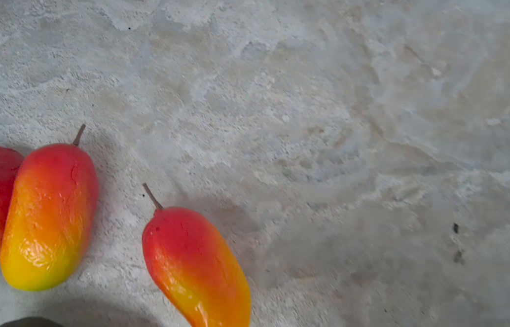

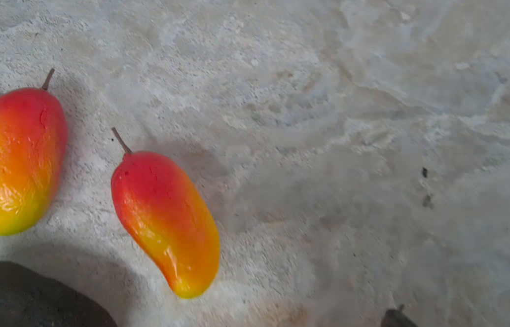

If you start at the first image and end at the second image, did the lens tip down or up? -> down
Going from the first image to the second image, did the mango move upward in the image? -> yes
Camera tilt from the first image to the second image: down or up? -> down
